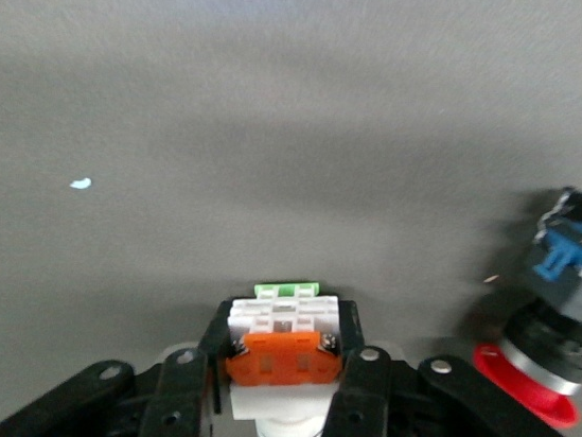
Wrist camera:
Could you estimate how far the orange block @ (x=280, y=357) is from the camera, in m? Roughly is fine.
0.13 m
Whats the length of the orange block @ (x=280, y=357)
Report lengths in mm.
35 mm
